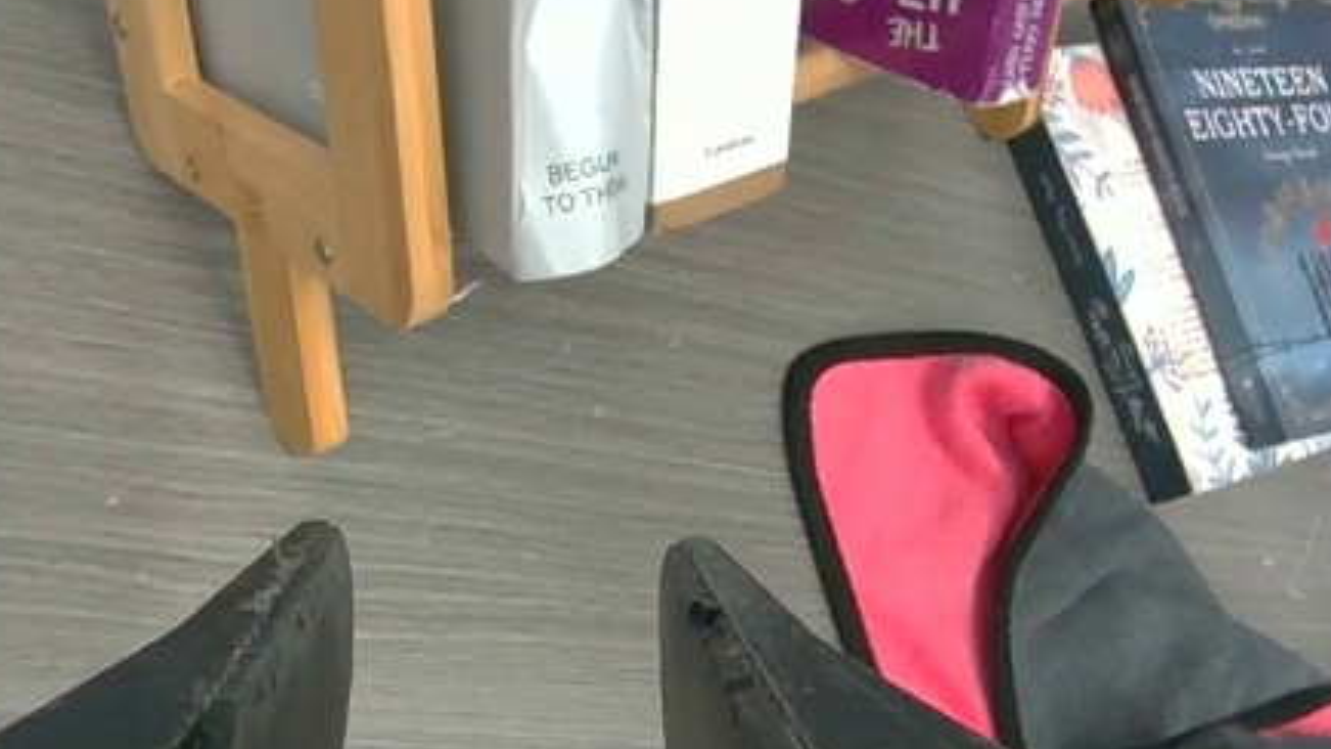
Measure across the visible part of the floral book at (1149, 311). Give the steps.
Actual size ≈ 16.9 cm
Edges: (1025, 135), (1262, 471)
Size in pixels = √((1262 − 1025)² + (471 − 135)²) = 411 px
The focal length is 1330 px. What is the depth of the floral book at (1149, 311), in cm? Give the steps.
Distance = focal length × actual size / size in pixels = 1330 × 16.9 / 411 = 54.7 cm
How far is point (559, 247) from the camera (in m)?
0.279
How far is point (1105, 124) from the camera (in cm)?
56.4
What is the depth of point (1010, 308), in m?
0.540
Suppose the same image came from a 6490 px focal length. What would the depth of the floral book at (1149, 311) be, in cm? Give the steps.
Distance = focal length × actual size / size in pixels = 6490 × 16.9 / 411 = 266.9 cm
